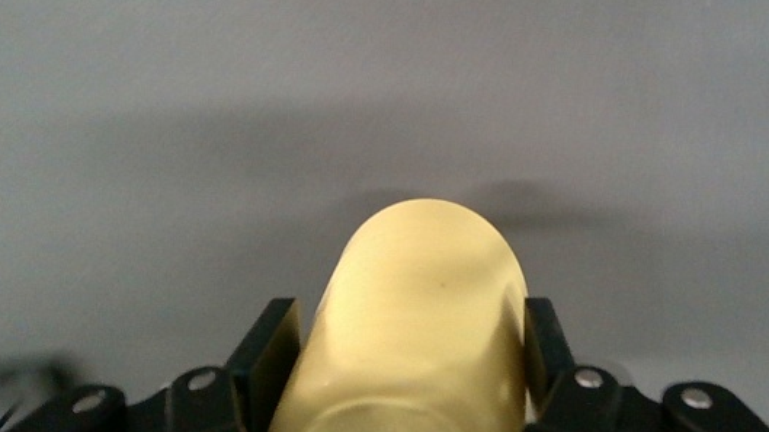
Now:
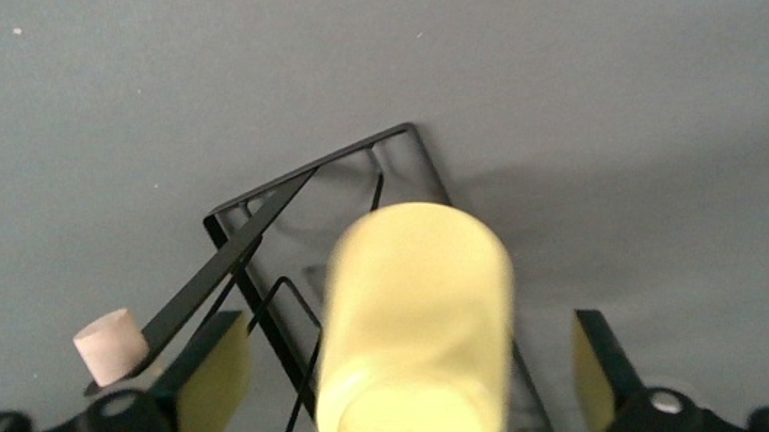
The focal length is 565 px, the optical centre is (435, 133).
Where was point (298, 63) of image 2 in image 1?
out of view
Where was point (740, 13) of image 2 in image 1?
hidden
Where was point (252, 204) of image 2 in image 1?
out of view
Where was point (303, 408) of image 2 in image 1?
out of view
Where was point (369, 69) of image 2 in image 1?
[32, 294]
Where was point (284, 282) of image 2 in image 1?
out of view
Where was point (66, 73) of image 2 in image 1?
out of view
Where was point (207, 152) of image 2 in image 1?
out of view
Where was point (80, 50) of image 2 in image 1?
out of view
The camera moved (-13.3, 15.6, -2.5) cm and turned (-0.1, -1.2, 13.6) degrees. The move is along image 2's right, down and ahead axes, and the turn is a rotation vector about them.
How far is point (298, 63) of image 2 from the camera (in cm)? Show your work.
Match in image 1: out of view, so can't triangulate
Depth ≈ 30.2 cm
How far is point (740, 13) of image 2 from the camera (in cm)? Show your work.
Match in image 1: hidden, so can't triangulate
Depth ≈ 28.4 cm
